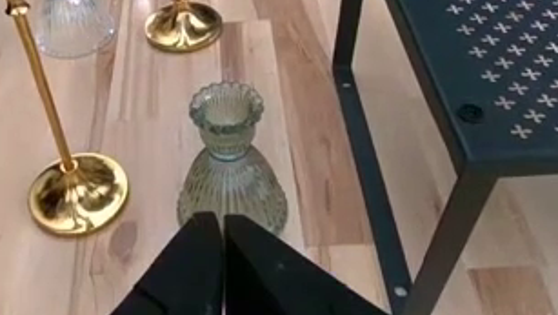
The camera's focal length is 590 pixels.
(1) How far is it from the spot at column 126, row 133 over to the spot at column 477, row 95? [mm]
Solution: 253
(2) Looking at this photo, would you say the spot at column 213, row 144 is nearer to the camera than the spot at column 126, row 133?
Solution: yes
(3) Relative to the camera, is the spot at column 313, row 303 farther off than the spot at column 109, row 243?
Solution: no
